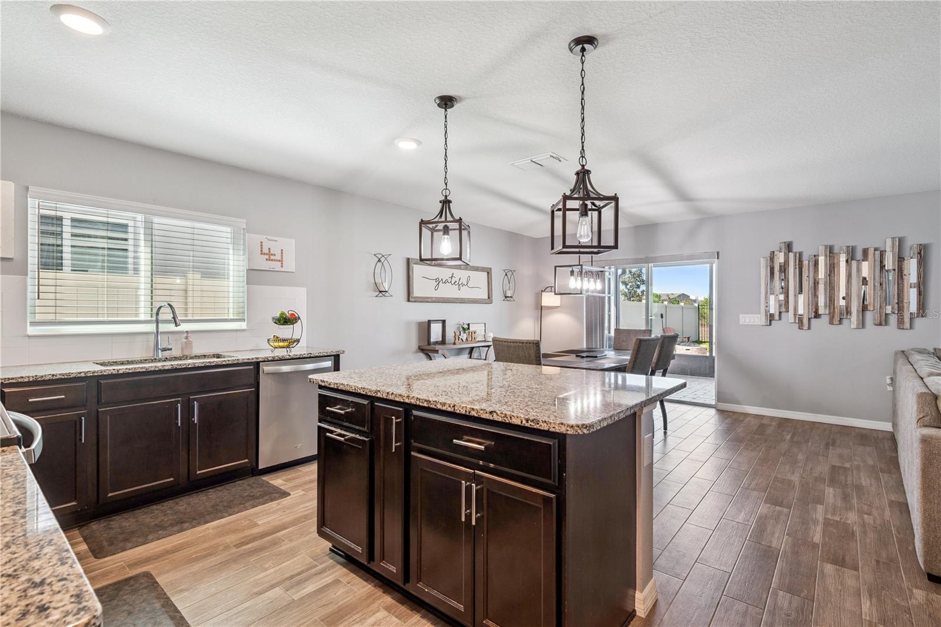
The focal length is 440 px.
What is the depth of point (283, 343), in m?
3.568
